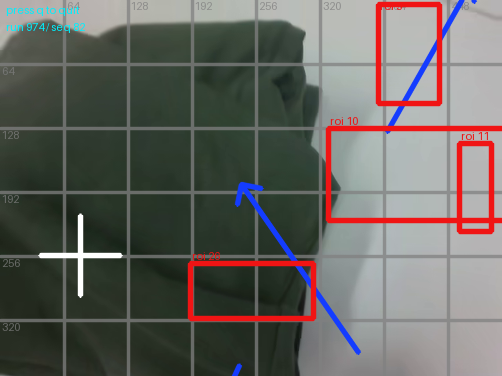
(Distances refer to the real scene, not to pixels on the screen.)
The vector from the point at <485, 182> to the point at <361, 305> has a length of 118 mm.
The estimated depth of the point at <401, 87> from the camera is 348 mm.
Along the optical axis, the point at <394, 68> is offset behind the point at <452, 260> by 67 mm.
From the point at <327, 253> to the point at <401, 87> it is 141 mm.
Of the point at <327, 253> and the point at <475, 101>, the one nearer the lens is the point at <327, 253>.
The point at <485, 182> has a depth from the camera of 311 mm.
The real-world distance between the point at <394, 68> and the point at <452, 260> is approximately 149 mm.
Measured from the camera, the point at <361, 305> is 278 mm away.
